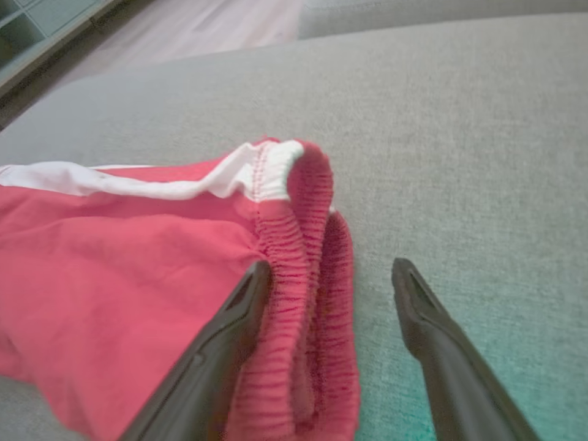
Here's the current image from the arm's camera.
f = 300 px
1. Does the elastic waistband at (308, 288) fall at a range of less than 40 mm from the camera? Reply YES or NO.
NO.
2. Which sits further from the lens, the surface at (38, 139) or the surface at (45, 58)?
surface at (45, 58)
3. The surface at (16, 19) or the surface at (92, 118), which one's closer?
surface at (92, 118)
